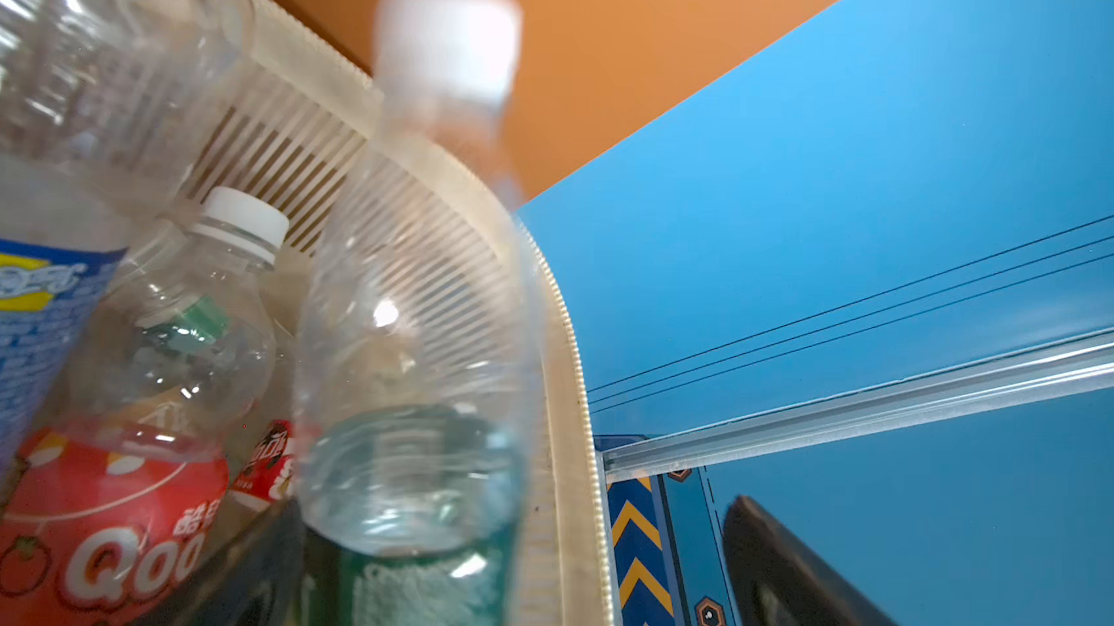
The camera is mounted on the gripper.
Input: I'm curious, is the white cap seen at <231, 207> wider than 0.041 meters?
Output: Nope.
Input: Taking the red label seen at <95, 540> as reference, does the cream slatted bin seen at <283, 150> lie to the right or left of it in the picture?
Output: right
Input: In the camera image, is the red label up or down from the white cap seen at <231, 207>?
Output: down
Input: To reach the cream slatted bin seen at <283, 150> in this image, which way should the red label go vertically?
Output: up
